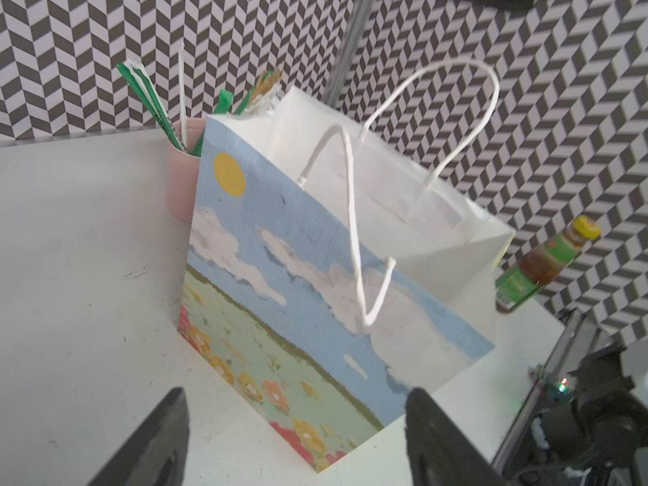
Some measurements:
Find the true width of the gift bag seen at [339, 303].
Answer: About 27.4 centimeters.
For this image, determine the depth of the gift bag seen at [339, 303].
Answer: About 22.3 centimeters.
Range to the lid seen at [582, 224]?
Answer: About 47.1 centimeters.
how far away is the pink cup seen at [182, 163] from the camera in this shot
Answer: About 46.1 centimeters.
